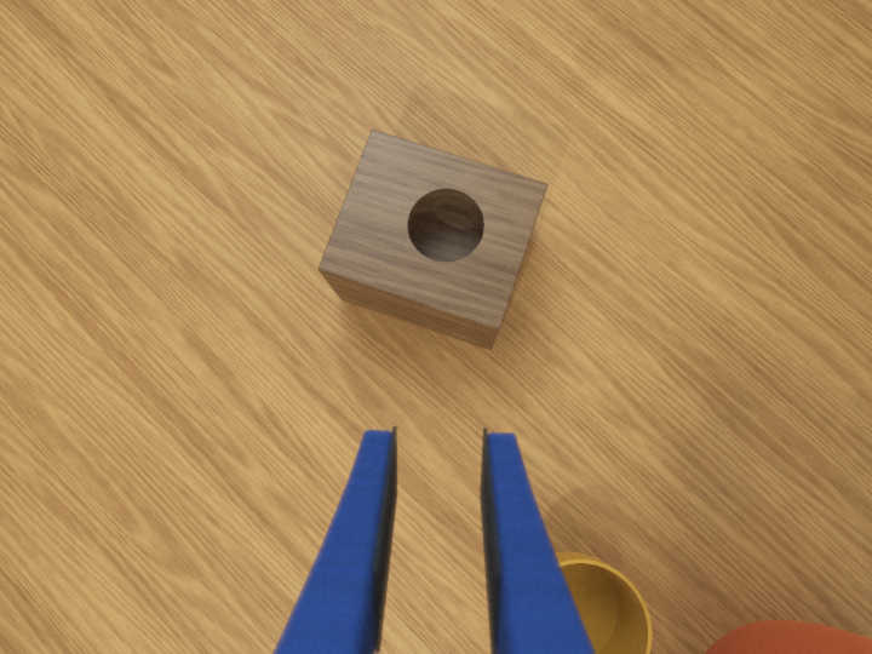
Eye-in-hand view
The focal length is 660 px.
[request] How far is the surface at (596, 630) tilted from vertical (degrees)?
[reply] 90
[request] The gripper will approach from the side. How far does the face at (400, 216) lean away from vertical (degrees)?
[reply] 90
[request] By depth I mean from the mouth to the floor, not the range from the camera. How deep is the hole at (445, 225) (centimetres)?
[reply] 3
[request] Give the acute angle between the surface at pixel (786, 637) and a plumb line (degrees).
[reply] 4
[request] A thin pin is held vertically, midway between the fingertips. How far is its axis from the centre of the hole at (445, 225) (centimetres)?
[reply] 10
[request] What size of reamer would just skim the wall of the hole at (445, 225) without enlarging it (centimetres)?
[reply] 4
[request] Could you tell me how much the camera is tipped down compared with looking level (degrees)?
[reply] 80
